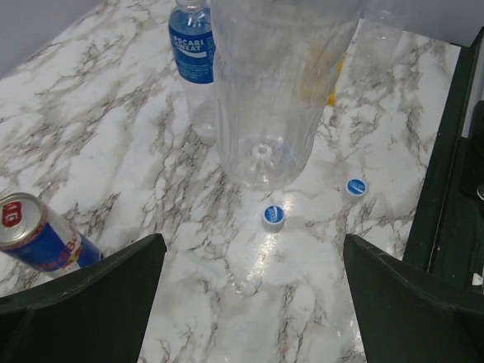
Query: Tell me how much farther the gripper must advance to line up with the bottle at column 190, row 21. I need it in cm. Return JSON.
Result: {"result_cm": 29.6}
Query: Is the tool tip left of the bottle at column 190, row 21? Return JSON.
Result: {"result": false}
